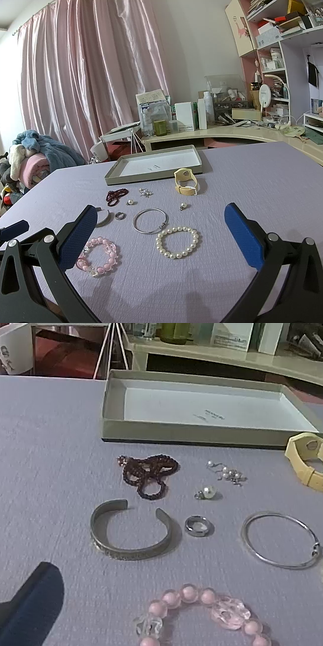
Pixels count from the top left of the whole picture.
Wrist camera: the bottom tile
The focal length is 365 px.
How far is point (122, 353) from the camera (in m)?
0.786
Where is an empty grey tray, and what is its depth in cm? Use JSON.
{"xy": [212, 434], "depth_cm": 42.7}
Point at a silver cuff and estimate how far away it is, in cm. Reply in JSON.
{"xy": [136, 532], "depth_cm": 28.9}
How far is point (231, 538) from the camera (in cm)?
30.2
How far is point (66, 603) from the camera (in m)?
0.215
